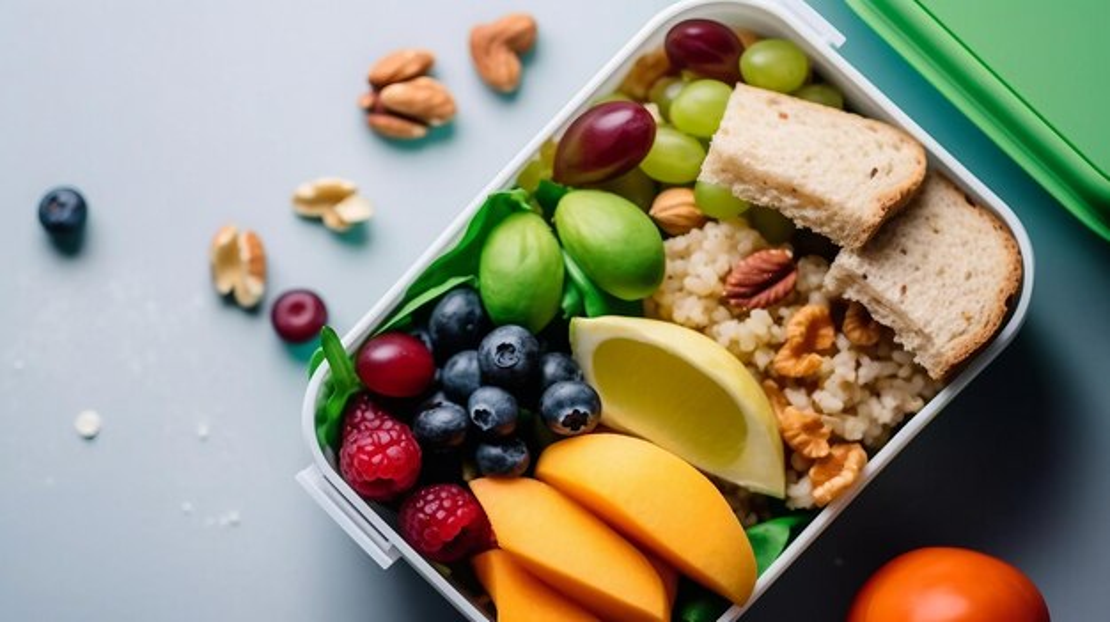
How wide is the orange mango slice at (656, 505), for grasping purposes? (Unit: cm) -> 3.3 centimetres
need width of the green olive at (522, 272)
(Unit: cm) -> 3.0 centimetres
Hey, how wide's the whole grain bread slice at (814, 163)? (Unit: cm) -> 4.4 centimetres
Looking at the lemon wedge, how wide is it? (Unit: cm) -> 4.3 centimetres
